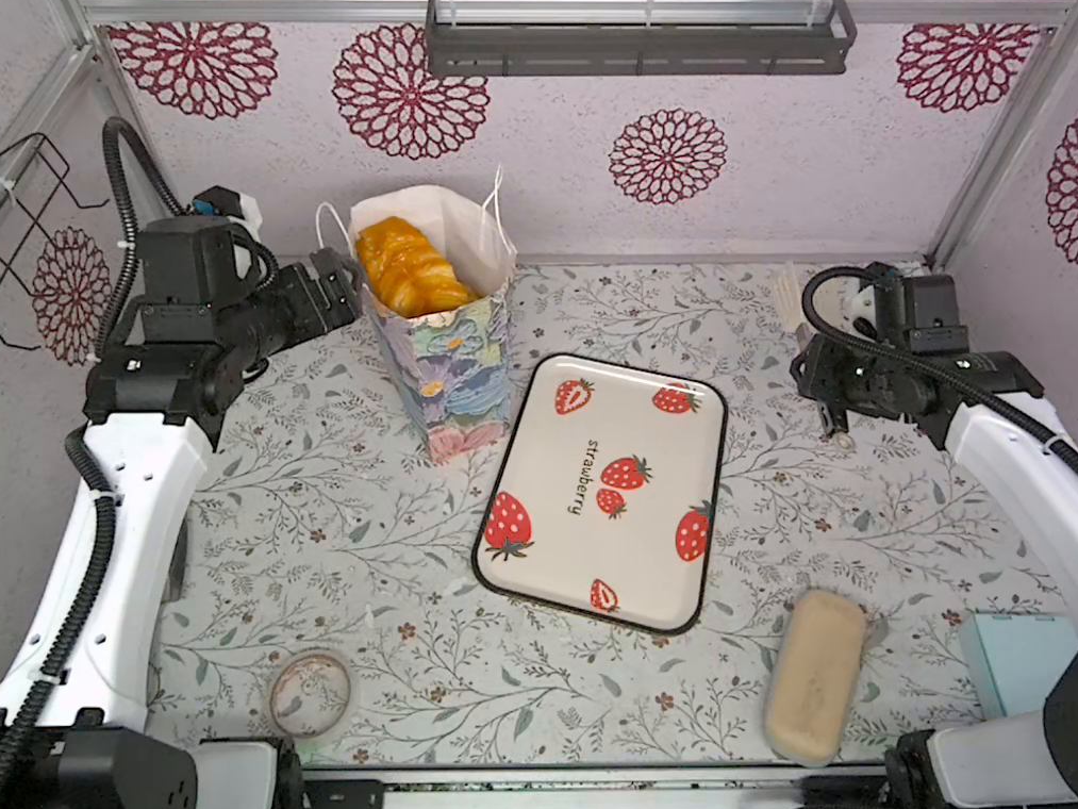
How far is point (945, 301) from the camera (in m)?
0.653
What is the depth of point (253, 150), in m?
1.128
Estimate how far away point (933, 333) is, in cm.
65.3
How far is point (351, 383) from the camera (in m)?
1.097
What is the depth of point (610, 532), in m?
0.950
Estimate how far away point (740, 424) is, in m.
1.056
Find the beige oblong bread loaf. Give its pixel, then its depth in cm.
(821, 646), 83.8 cm
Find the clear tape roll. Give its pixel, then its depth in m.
(314, 687), 0.843 m
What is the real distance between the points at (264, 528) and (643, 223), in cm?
70.7
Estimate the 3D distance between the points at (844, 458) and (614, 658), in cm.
40.3
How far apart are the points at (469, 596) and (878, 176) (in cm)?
83.8
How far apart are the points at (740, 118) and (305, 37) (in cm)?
58.8
